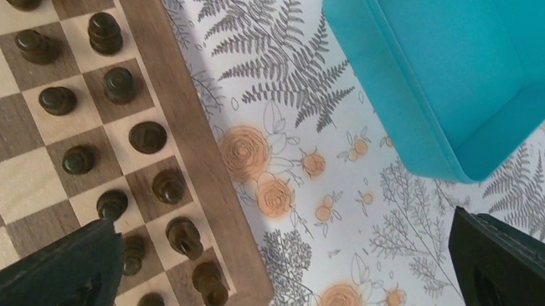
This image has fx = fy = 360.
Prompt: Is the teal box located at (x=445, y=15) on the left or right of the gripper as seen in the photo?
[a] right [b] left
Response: [a]

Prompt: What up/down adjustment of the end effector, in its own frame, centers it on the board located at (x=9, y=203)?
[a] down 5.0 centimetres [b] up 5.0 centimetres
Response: [a]

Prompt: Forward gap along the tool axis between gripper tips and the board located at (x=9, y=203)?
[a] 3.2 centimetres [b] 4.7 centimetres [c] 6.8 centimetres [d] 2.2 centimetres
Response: [c]

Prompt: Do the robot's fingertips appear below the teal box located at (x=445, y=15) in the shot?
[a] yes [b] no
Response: [a]

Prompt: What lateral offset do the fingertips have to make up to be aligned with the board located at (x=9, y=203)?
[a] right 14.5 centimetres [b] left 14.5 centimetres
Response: [b]

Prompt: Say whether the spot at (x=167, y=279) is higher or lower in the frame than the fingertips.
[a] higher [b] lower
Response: [b]

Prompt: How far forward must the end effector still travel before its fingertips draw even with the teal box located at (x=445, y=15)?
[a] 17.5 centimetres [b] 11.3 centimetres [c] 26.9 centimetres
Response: [c]

